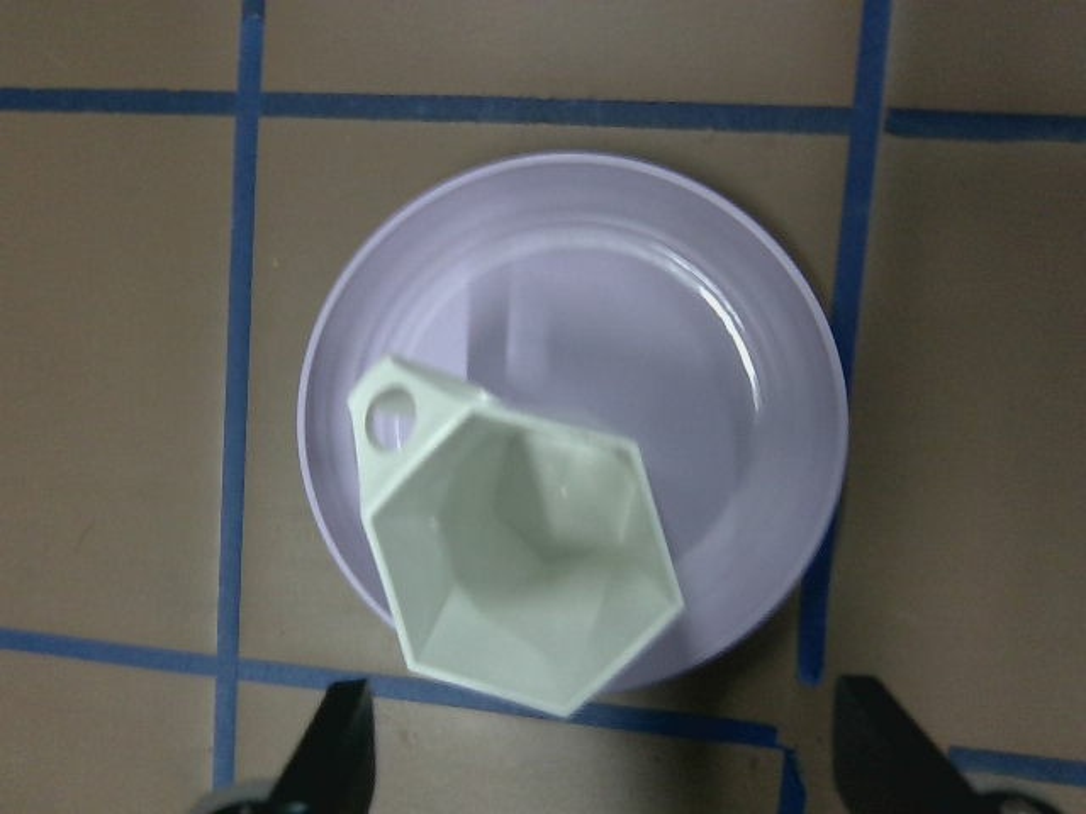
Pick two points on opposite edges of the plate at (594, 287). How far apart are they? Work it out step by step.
True size: about 19.9 cm
Opposite edges: (312, 330), (839, 489)
Apparent size = sqrt((839 - 312)^2 + (489 - 330)^2) = 550 px
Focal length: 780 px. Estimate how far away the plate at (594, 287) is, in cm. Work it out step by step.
Distance = focal length * true size / apparent size = 780 * 19.9 / 550 = 28.2 cm
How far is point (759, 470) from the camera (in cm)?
29.0
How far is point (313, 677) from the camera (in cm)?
33.0
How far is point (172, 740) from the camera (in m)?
0.342
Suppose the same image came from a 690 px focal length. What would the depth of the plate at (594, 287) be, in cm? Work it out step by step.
Distance = focal length * true size / apparent size = 690 * 19.9 / 550 = 25.0 cm
